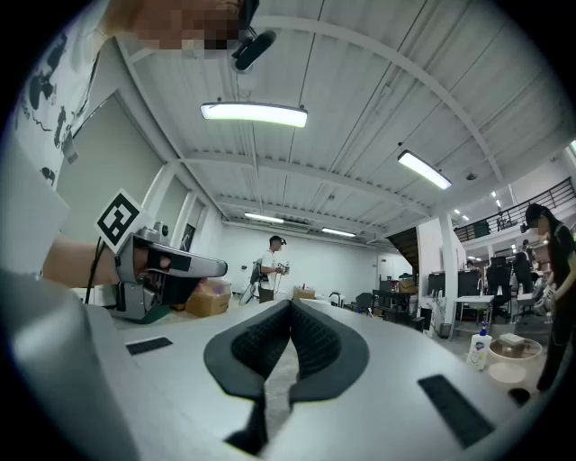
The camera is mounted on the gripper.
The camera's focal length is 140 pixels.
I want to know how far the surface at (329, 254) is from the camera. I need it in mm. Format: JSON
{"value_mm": 5544}

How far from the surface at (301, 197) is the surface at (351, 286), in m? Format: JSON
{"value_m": 4.399}

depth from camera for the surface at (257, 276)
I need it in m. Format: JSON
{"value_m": 2.253}

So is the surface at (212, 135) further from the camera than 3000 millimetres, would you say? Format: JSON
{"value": false}

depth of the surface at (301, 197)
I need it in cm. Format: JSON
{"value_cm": 350.7}

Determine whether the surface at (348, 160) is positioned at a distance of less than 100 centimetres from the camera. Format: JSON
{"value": false}

